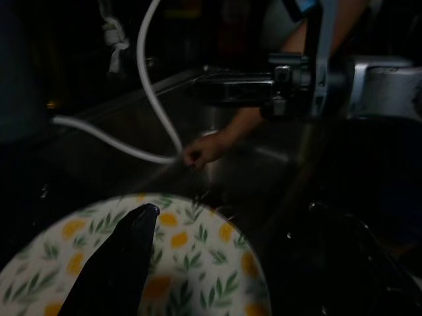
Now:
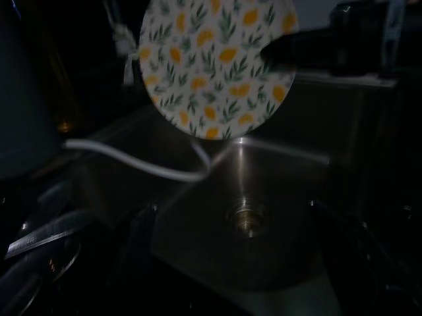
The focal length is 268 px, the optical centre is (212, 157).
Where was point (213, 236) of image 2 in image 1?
hidden
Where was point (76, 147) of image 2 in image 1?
[62, 123]
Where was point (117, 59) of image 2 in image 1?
[105, 47]
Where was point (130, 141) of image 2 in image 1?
[112, 123]
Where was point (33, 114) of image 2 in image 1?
[28, 90]
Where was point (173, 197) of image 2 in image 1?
[147, 178]
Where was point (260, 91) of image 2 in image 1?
moved
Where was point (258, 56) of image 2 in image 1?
moved
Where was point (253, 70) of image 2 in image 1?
moved
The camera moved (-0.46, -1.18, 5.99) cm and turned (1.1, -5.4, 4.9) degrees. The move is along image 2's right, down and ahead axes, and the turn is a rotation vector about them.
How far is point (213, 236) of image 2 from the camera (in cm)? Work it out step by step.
Same point in image 1: hidden, so can't triangulate
Depth by eye ~ 46.2 cm
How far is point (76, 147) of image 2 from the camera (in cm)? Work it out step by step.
Same point in image 1: (62, 123)
Lens distortion: small
Without the rotation = (62, 123) rotated by (-1.1, 5.4, -4.9) degrees = (92, 141)
Shift in x = 92 - 76 = 16 px
Pixels from centre = 92 - 212 = -120 px
Depth = (focal length * move right - pixels from centre * move ahead) / shift = (268 * (-0.46) - (-120) * 5.99) / 16 = (-123.28 - (-718.8)) / 16 = 595.52 / 16 = 37.2 cm
